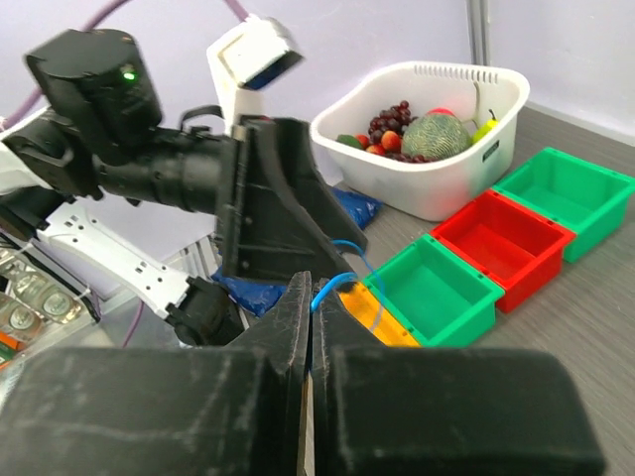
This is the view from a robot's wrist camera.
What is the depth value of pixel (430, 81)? Roughly 77.1 cm from the viewpoint.
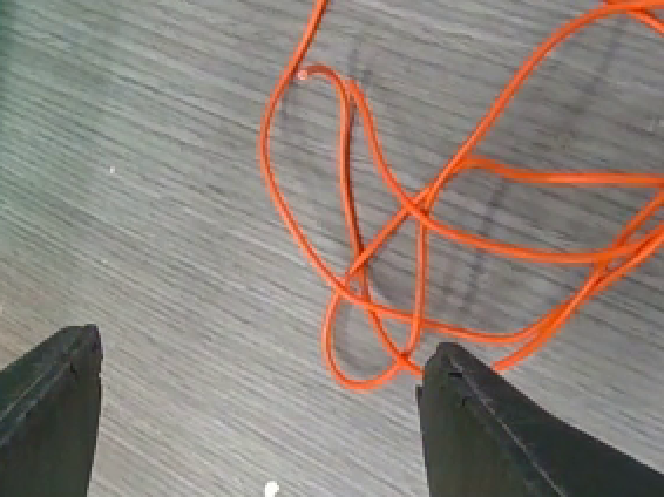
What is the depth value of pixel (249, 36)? Roughly 22.4 cm from the viewpoint.
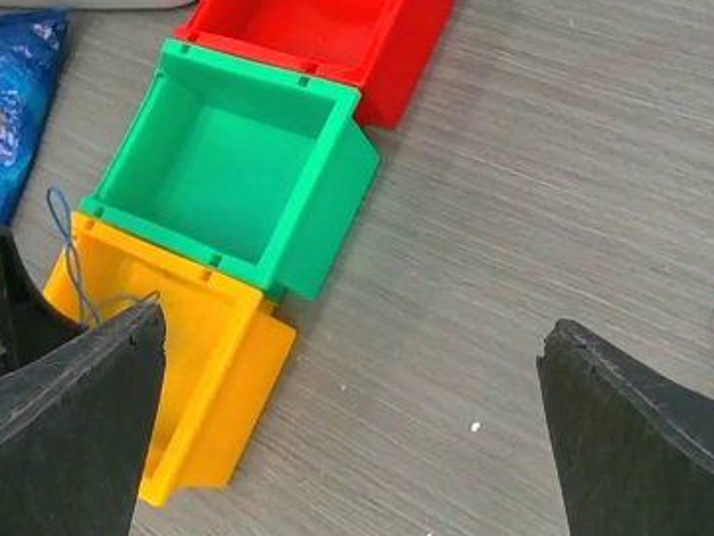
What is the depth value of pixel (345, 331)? Roughly 46.3 cm from the viewpoint.
